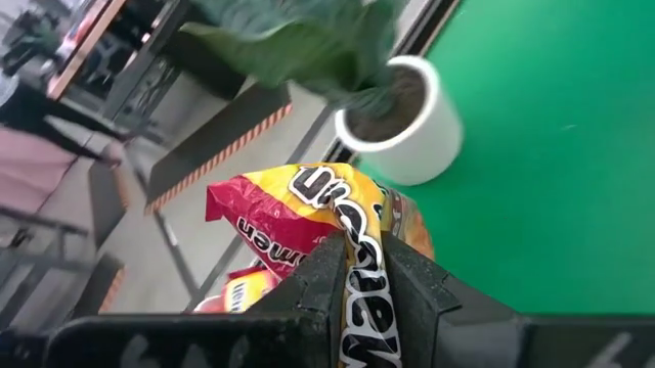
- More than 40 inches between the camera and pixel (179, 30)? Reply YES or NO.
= YES.
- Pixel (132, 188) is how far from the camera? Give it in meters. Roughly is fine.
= 2.80
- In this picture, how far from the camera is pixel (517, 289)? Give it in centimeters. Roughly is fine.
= 24
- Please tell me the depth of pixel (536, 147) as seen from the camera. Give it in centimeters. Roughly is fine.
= 27
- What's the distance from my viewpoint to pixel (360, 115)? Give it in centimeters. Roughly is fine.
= 29
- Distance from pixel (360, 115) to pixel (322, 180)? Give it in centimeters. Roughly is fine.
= 18
